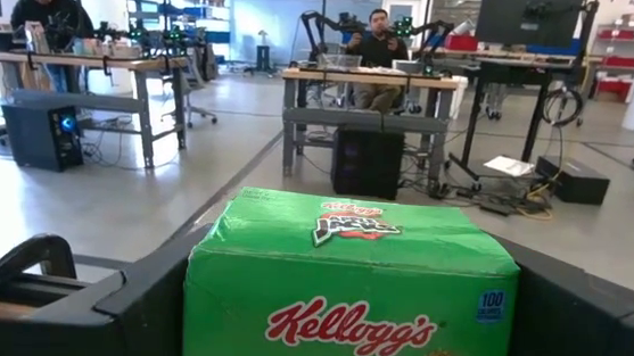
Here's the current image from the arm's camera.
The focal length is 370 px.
Q1. Guess how far the green cardboard cereal box at (350, 287) is from the lens. (in meters) Use a full sentence.
A1. The camera sees the green cardboard cereal box at (350, 287) at a depth of 0.08 m.

Q2. Tell me the distance from the camera to point (430, 348). (in meters) Use a full sentence.
A2. Seen from the camera, point (430, 348) lies at a depth of 0.08 m.

Q3. Distance, point (390, 171) to point (430, 348) in meters? Use a full sentence.
A3. The actual distance between point (390, 171) and point (430, 348) is close to 2.58 m.

